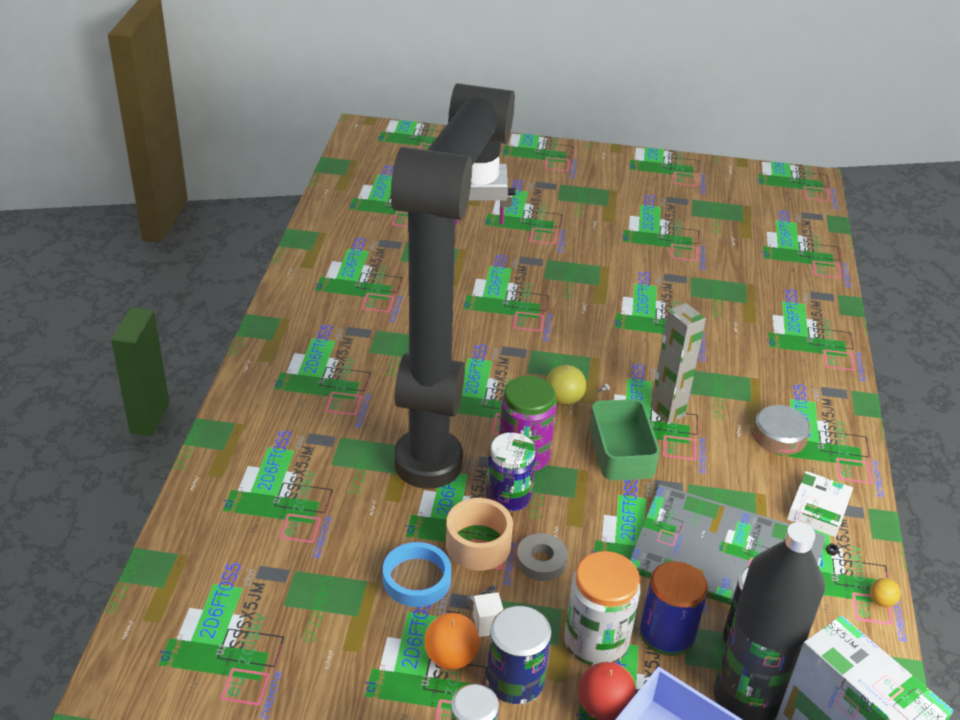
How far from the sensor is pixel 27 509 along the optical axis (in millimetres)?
2791

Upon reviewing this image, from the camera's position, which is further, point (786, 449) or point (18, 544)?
point (18, 544)

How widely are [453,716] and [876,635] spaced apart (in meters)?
0.62

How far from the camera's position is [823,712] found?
4.520 feet

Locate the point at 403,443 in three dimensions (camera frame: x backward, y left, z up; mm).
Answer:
(-1797, 115, -126)

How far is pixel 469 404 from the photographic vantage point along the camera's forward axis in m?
1.92

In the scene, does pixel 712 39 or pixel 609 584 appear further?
pixel 712 39

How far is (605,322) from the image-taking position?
6.888 feet

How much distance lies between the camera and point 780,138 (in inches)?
158.58

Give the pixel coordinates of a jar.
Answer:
[511, 471]

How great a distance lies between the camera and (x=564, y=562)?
1.66 m

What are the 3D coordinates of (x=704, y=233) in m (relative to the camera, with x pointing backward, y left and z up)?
(-2.326, -0.437, 0.246)

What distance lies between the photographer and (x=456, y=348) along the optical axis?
2027 mm

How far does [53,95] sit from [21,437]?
1111mm

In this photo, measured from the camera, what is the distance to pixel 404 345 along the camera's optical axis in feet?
6.65

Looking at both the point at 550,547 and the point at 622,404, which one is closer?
the point at 550,547

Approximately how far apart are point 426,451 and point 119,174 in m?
2.32

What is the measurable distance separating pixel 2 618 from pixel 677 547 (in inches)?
62.40
